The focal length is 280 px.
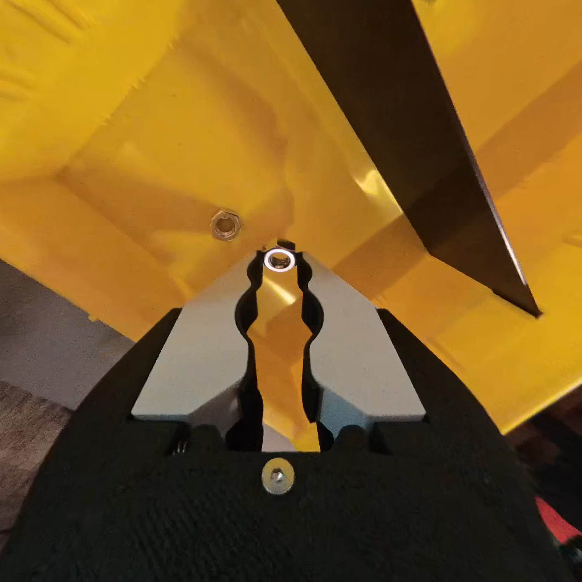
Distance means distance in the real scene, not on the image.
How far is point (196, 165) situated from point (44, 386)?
0.177 m

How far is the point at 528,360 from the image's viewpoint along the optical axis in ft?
0.446

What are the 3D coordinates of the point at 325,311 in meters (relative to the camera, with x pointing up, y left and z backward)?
(-0.006, -0.011, -0.095)

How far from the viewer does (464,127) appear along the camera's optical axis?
0.167 metres

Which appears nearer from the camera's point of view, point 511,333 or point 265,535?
point 265,535

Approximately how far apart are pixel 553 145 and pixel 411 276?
0.119 metres

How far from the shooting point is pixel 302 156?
155mm

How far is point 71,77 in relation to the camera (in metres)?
0.088

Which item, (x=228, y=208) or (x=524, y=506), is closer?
(x=524, y=506)

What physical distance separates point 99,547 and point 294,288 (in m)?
0.157

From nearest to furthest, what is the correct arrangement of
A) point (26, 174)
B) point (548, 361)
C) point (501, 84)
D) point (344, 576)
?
point (344, 576) < point (26, 174) < point (548, 361) < point (501, 84)

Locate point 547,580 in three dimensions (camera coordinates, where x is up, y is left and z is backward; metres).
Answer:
(-0.042, -0.038, -0.045)

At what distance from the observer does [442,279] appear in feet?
0.608

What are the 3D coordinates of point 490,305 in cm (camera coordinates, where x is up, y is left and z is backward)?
(-0.7, -10.8, -16.0)

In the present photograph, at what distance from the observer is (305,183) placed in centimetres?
16.2

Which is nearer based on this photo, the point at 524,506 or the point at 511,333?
the point at 524,506

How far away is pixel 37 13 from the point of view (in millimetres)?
63

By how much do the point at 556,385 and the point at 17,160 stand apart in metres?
0.231

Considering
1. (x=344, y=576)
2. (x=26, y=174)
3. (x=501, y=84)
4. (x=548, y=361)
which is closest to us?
(x=344, y=576)

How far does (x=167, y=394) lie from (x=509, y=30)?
23.3 centimetres

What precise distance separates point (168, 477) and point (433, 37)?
209 millimetres

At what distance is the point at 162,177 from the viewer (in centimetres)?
14.3

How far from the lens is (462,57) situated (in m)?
0.149
